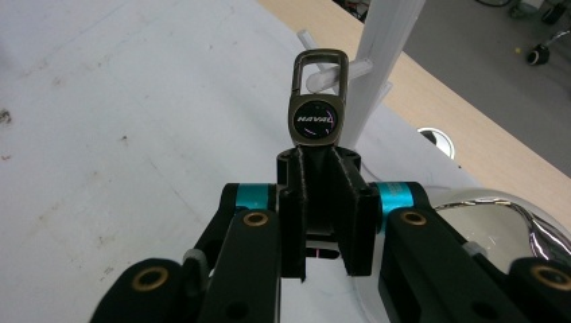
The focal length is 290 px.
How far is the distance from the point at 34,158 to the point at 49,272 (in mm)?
132

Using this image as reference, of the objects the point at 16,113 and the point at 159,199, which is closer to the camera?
the point at 159,199

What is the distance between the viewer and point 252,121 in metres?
0.337

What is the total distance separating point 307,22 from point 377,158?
20.3 cm

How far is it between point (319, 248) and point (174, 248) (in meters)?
0.229

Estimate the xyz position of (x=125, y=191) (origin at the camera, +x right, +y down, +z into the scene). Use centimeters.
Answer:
(-17.3, 3.3, 31.7)

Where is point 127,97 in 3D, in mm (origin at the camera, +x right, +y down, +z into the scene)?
(-192, -77, 354)

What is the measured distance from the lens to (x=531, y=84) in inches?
41.16

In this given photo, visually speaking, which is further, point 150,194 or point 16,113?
point 16,113

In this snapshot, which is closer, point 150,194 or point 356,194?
point 356,194

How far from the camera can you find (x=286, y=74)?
35.5 cm

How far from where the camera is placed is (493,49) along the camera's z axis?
109.7cm

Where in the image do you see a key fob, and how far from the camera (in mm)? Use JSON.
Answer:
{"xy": [313, 117], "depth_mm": 126}

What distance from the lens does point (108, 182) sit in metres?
0.321

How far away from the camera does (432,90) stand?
370 millimetres

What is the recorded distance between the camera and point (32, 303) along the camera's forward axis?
0.939 feet

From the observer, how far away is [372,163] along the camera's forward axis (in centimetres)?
31.2

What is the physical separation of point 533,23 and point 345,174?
58.93 inches
